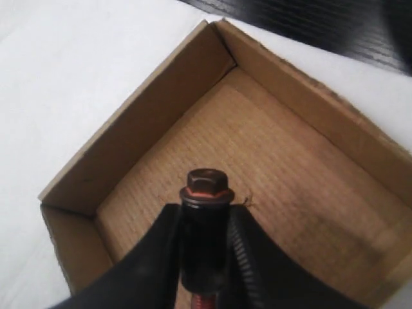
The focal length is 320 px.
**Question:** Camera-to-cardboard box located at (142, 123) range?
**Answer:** 8.0 inches

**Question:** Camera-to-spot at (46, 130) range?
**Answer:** 11.3 inches

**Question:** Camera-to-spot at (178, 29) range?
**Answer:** 10.1 inches

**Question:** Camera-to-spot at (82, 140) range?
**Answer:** 10.3 inches

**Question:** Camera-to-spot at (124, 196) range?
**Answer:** 8.7 inches

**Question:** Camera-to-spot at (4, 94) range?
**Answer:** 13.2 inches

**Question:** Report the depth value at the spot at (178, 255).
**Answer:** 4.1 inches

